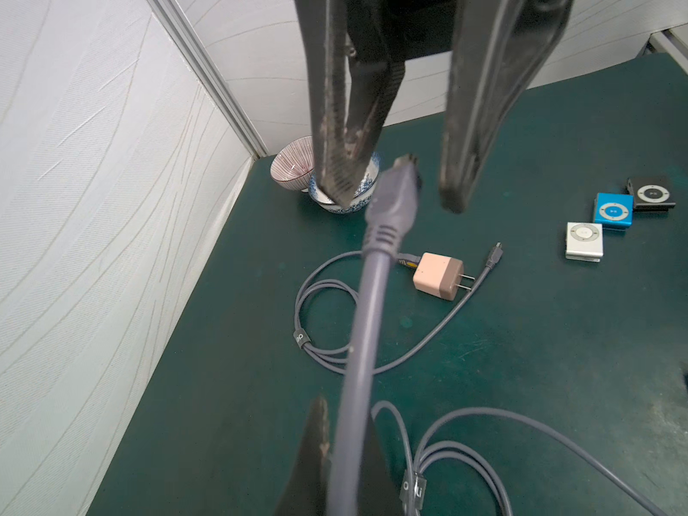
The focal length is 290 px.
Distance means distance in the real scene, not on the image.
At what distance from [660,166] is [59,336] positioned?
2.431ft

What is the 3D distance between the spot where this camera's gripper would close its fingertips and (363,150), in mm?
94

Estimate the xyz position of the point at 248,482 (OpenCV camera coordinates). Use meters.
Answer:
(-0.104, 0.225, 0.310)

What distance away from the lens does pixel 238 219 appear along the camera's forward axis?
581 mm

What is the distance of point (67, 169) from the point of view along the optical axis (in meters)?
0.363

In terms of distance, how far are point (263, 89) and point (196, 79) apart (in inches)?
5.38

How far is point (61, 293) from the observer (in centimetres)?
35.4

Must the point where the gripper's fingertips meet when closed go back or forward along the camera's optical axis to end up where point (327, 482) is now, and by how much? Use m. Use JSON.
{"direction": "back", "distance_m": 0.032}

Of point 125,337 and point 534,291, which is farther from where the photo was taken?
point 125,337

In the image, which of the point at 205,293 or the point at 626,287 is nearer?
the point at 626,287

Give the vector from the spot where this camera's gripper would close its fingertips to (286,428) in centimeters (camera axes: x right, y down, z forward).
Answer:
(-6.0, 13.2, 23.0)

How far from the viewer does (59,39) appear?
35.7cm

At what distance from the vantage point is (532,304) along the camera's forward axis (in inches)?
12.22

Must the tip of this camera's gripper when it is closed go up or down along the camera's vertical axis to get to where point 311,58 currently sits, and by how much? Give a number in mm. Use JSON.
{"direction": "up", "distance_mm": 111}

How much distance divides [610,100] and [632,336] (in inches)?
12.64

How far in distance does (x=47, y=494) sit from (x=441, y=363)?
0.490m

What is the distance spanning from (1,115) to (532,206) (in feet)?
2.095

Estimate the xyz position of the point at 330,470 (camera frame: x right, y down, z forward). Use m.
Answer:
(-0.003, 0.044, 0.065)

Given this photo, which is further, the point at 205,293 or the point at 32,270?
the point at 205,293

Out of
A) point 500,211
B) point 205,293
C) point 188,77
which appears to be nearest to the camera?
point 500,211

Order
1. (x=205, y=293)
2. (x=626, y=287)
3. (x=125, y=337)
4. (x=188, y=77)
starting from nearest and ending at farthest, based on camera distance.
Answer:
(x=626, y=287), (x=125, y=337), (x=205, y=293), (x=188, y=77)

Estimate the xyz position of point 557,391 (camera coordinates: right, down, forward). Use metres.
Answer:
(0.184, 0.108, 0.267)

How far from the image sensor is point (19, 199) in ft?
1.043

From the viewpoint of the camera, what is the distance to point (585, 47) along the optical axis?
46.4cm

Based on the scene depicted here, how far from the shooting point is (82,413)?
1.214 ft

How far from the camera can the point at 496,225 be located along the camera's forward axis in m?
0.372

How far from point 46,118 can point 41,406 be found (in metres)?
0.340
